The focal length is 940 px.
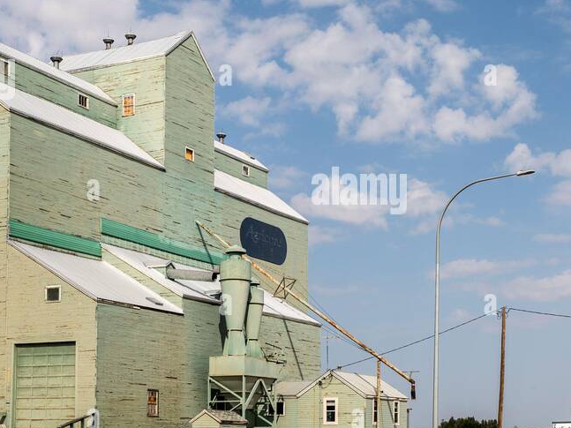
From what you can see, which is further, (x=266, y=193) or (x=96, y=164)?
(x=266, y=193)

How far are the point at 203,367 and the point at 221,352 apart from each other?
187 cm

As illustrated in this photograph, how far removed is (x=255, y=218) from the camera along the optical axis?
2541 inches

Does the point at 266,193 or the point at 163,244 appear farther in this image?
the point at 266,193

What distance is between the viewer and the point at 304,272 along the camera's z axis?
7022 cm

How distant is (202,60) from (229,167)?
10.6 m

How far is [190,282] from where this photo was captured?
53.2 meters

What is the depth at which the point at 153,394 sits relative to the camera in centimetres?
4500

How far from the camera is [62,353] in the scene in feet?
137

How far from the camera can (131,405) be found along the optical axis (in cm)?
4318

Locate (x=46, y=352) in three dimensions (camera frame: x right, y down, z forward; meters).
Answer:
(-10.41, 6.07, 41.93)

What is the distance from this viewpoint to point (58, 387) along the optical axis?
41.4 metres

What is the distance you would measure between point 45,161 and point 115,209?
17.9ft

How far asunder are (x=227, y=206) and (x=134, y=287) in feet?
50.6

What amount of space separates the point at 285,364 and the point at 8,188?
22.5 metres

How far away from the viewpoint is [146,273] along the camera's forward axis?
48529 millimetres

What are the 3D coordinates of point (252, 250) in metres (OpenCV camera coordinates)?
(-2.17, 2.45, 63.80)

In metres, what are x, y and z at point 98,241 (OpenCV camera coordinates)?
(-9.51, 1.41, 48.91)

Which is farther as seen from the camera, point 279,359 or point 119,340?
point 279,359

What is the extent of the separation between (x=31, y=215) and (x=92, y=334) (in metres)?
7.27

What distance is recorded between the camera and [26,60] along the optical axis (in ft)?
166

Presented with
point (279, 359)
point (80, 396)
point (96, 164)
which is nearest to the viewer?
point (80, 396)

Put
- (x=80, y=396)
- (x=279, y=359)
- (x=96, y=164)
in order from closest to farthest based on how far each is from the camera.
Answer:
1. (x=80, y=396)
2. (x=96, y=164)
3. (x=279, y=359)
